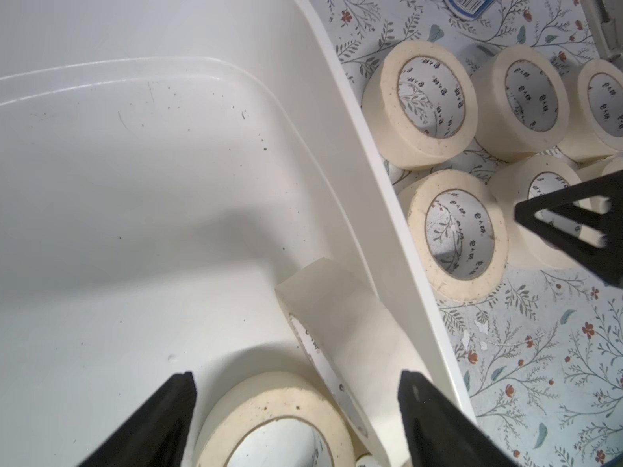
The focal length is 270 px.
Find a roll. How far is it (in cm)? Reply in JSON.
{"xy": [418, 99], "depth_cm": 29.7}
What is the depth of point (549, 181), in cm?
28.5
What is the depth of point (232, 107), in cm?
23.6
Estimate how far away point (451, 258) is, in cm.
27.8
